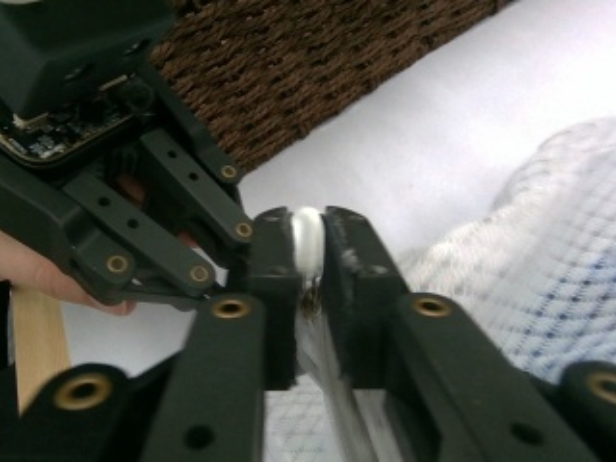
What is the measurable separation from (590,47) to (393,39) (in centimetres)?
11.0

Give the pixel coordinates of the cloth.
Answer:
(568, 251)

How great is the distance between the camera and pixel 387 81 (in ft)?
0.92

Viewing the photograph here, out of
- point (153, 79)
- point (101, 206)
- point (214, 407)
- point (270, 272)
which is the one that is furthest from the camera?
point (153, 79)

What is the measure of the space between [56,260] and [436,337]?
0.359 feet

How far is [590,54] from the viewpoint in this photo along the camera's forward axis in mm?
246

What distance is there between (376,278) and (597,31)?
0.879ft

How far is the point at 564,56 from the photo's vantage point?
25.0 centimetres

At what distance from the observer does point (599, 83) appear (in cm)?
23.2

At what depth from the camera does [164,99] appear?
147 mm

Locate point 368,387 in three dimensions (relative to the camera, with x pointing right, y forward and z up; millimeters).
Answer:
(11, 79, -29)

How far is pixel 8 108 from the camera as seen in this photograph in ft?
0.38

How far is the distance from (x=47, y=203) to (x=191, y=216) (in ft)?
0.16

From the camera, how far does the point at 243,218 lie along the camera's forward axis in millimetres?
144

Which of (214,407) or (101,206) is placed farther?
(101,206)

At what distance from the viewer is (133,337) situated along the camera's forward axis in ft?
0.75

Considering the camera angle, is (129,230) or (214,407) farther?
(129,230)

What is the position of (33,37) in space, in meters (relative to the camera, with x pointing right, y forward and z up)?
(-0.068, 0.098, 0.048)
